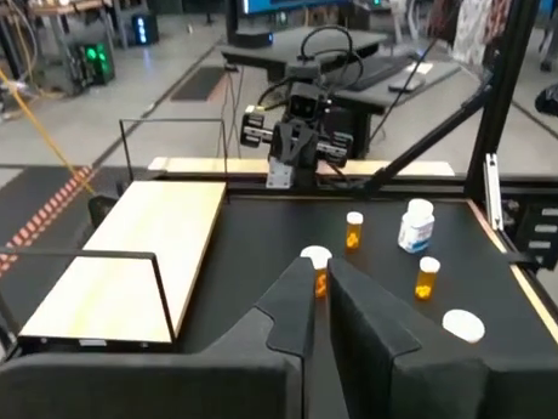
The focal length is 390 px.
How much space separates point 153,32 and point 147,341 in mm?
5955

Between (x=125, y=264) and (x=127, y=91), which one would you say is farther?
(x=127, y=91)

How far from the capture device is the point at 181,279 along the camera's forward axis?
22.21 inches

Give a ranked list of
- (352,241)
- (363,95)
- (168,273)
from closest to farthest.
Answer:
1. (168,273)
2. (352,241)
3. (363,95)

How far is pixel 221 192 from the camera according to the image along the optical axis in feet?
2.53

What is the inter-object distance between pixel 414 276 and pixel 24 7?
4768 millimetres

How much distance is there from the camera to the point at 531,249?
2.844 feet

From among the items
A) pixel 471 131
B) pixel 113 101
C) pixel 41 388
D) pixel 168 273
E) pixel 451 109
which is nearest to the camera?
pixel 41 388

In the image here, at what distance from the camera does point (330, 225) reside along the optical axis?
0.75 metres

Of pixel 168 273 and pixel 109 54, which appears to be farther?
pixel 109 54

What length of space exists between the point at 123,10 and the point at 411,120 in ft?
13.99

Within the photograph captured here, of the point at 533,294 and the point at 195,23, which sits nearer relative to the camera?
the point at 533,294

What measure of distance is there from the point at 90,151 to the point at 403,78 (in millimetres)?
2537

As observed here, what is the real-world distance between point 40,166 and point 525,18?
119.28 inches

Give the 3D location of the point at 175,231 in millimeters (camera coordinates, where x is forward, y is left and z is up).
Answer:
(666, 175, -37)

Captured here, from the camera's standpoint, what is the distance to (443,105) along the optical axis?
12.494 ft

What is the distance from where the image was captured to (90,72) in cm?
437.6

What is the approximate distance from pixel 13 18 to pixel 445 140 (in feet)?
13.94

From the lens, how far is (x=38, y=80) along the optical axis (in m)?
4.15

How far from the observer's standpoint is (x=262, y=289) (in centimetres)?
61.2

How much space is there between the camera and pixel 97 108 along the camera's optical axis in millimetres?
3825

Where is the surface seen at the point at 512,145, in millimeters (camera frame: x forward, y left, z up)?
(3069, -1843, 508)

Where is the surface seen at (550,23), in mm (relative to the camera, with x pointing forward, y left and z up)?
(4935, -3455, 2367)
